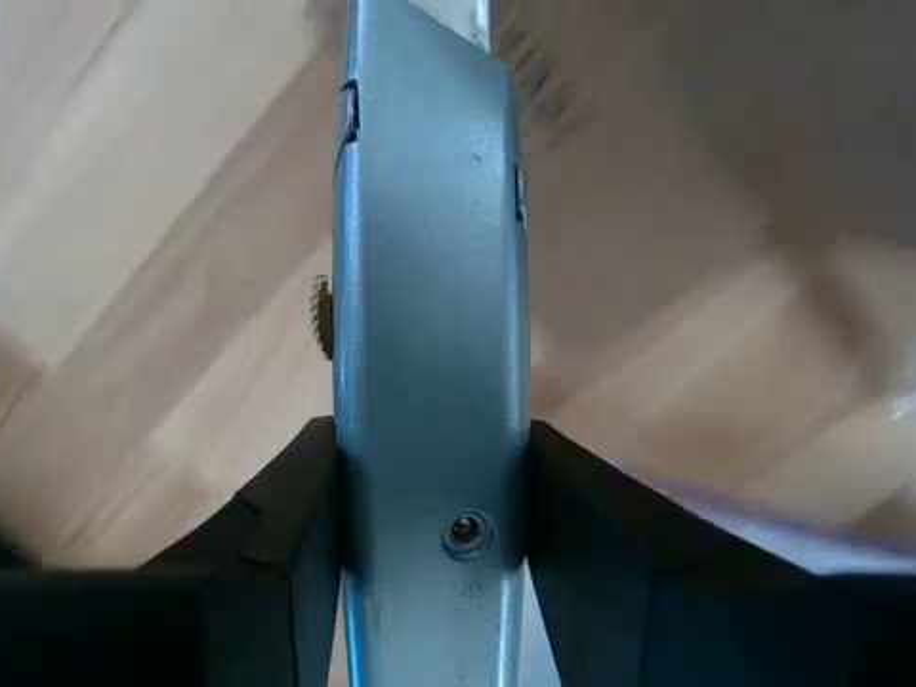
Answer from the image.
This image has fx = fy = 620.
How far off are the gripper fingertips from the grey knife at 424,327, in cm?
I estimate 2.7 cm.
